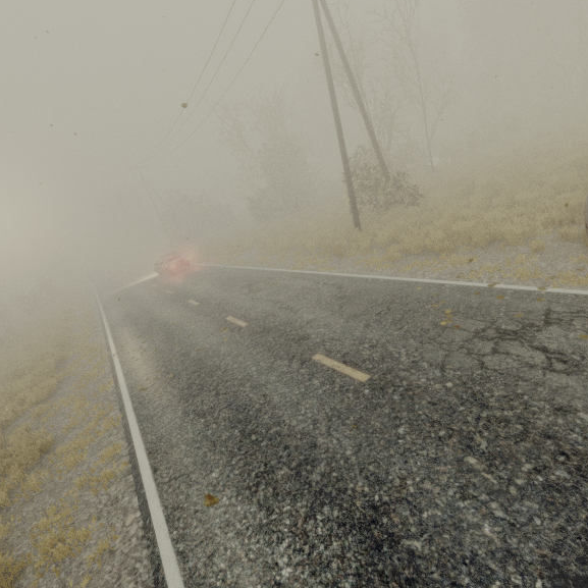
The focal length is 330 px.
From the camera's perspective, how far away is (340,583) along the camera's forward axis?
298cm

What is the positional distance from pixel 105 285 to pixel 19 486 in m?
32.8

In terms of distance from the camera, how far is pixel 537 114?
26.6m

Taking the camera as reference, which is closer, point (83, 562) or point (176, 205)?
point (83, 562)

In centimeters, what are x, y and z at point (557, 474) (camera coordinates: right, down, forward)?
(254, 174, 311)

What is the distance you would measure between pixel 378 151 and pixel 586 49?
60.6 feet

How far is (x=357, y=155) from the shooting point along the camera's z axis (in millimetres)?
21870

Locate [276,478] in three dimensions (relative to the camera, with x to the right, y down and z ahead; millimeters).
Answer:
(-235, 2477, 4313)

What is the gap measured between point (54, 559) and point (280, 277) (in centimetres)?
1003

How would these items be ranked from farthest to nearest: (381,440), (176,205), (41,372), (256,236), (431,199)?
1. (176,205)
2. (256,236)
3. (431,199)
4. (41,372)
5. (381,440)

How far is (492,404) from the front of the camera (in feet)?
13.4

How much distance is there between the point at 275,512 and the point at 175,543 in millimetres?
1404

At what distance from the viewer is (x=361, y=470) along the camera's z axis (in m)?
3.93

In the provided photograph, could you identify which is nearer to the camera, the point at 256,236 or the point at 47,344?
the point at 47,344

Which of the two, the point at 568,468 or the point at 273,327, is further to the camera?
the point at 273,327

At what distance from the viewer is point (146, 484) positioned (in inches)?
207

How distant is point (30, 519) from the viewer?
18.9ft

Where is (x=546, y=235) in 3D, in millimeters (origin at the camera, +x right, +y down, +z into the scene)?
(6407, -1470, 8350)

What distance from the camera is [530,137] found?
69.7ft

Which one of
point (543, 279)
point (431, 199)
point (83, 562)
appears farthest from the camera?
point (431, 199)

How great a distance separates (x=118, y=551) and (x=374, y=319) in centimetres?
587

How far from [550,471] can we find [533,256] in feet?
19.5

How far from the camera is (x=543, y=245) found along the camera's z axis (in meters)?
7.61
